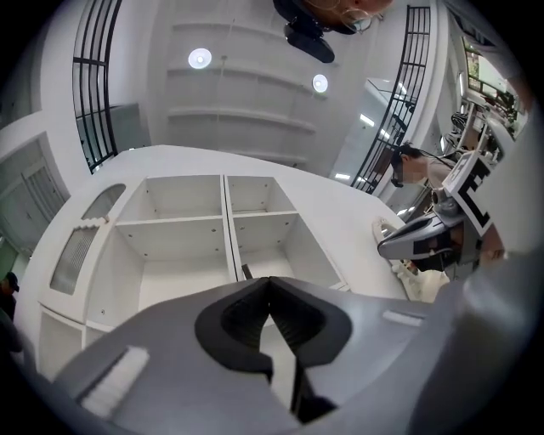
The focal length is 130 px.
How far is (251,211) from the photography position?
0.818m

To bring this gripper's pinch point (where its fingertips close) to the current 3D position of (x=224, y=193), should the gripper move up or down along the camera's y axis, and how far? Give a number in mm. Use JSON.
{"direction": "up", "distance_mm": 152}

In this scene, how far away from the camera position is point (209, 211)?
71.8 centimetres

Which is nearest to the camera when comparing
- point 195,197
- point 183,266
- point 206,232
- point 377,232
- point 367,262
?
point 206,232

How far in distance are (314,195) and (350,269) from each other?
2.414ft

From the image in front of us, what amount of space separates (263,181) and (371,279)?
0.889 m

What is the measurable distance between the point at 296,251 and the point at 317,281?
16.0 cm

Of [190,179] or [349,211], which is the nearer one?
[190,179]

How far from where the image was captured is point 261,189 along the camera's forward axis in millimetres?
738

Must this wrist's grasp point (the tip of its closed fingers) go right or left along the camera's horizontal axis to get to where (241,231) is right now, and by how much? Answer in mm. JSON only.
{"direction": "left", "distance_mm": 116}

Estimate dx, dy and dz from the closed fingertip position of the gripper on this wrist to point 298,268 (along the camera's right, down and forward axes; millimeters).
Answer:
(113, 168, 412)

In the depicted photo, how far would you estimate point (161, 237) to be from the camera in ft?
1.227

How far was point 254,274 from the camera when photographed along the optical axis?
52.4cm

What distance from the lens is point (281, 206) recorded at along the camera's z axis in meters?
0.645

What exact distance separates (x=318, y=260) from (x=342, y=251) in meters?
0.450

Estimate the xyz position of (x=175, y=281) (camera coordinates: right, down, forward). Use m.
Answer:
(-0.387, 0.266, 0.419)

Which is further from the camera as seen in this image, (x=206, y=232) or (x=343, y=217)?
(x=343, y=217)

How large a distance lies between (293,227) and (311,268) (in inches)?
7.40

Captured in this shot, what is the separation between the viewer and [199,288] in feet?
1.415

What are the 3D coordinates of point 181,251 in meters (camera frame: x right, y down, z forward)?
(-0.368, 0.146, 0.458)

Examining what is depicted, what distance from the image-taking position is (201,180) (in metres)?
0.591

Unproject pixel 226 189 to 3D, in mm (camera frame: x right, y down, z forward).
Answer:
(-189, -118, 526)

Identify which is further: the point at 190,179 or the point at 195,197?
the point at 195,197

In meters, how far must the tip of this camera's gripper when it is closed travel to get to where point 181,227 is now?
0.405

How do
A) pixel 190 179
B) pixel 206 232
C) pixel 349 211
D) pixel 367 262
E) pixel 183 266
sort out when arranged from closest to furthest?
1. pixel 206 232
2. pixel 183 266
3. pixel 190 179
4. pixel 367 262
5. pixel 349 211

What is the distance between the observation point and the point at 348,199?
52.57 inches

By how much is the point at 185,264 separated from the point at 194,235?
0.182 metres
